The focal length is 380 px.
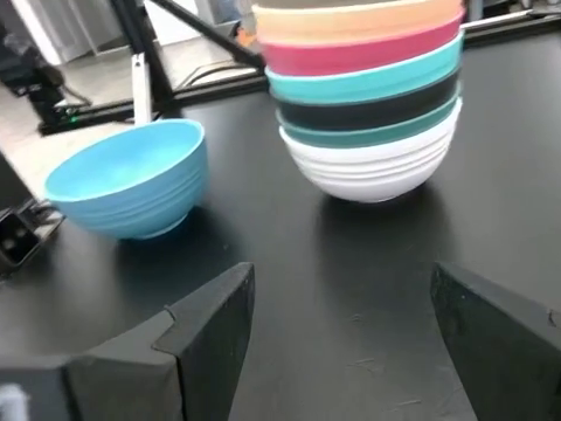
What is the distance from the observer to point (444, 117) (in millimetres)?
261

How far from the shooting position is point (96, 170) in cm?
41.2

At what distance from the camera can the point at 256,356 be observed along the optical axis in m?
0.24

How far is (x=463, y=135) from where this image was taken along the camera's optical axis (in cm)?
39.8

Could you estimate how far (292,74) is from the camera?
0.847 ft

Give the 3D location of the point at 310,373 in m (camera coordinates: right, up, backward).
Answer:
(0.018, -0.096, -0.221)

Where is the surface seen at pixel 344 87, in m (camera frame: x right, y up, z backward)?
(0.042, 0.080, -0.243)

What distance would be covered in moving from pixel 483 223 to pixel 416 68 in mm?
133

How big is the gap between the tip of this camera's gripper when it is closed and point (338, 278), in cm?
17.3

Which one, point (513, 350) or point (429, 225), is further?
point (429, 225)

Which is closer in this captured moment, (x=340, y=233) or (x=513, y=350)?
(x=513, y=350)

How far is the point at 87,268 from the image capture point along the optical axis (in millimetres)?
371

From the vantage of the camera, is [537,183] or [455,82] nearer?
[455,82]

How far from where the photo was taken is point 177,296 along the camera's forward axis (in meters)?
0.31

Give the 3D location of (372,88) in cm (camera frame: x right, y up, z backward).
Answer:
(6.0, 7.9, -24.0)

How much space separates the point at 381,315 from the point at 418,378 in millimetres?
48

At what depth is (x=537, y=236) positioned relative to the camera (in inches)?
10.12

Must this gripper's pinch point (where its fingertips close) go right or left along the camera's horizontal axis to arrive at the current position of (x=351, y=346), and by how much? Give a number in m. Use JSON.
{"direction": "right", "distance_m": 0.025}

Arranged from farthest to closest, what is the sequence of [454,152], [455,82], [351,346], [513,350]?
[454,152]
[455,82]
[351,346]
[513,350]

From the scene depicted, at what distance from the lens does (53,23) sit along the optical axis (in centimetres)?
512.6

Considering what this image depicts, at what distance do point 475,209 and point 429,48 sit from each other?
0.14 meters

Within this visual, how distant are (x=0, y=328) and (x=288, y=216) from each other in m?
0.26

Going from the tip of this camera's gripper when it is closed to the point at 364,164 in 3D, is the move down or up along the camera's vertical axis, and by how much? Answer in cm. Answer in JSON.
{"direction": "up", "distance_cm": 5.2}

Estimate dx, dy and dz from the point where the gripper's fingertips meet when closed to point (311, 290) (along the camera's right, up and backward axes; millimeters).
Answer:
(5, -40, -165)

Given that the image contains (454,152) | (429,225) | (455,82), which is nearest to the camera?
(455,82)

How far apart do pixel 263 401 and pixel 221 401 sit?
152mm

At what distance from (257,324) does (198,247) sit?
119 millimetres
